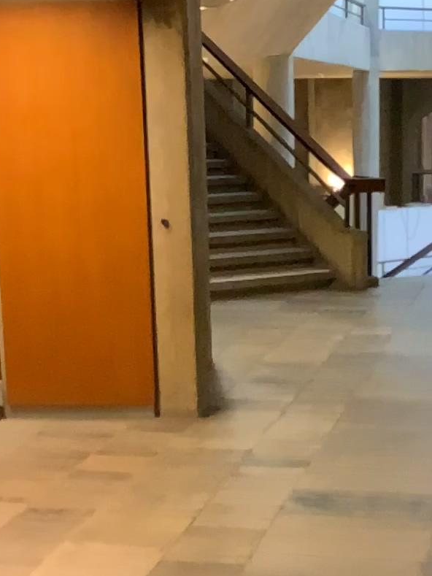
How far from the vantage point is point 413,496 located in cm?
441

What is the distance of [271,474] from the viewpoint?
472 cm

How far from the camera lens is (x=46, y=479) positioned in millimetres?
4842

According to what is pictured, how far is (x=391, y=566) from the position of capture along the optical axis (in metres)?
3.77
